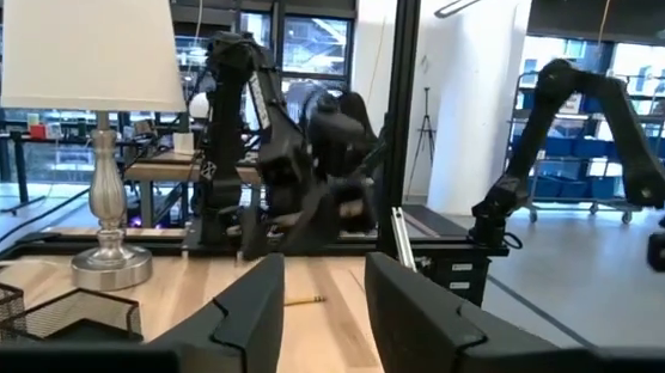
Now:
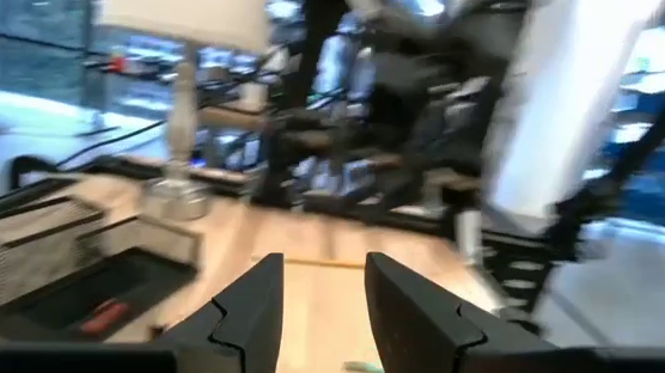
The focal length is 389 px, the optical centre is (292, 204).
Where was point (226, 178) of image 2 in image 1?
[164, 236]
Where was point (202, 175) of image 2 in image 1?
[138, 237]
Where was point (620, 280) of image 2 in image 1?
[551, 259]
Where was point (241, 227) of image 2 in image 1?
[185, 283]
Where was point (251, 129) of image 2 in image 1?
[184, 179]
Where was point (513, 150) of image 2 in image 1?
[437, 157]
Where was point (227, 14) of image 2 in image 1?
[138, 81]
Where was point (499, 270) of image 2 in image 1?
[440, 276]
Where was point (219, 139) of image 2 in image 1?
[157, 190]
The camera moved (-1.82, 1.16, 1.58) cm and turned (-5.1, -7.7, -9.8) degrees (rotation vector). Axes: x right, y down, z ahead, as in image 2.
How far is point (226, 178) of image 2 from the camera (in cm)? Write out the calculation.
Match in image 1: (164, 236)
Lens distortion: small
With the camera's turn undone = (164, 236) rotated by (5.1, 7.7, 9.8) degrees = (219, 184)
Parallax in x = 219 - 226 = -7 px, too small to triangulate
Depth by eye ≈ 86.2 cm
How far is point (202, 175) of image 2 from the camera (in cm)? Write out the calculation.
Match in image 1: (138, 237)
Lens distortion: small
With the camera's turn undone = (138, 237) rotated by (5.1, 7.7, 9.8) degrees = (195, 181)
Parallax in x = 195 - 202 = -7 px, too small to triangulate
Depth by eye ≈ 85.4 cm
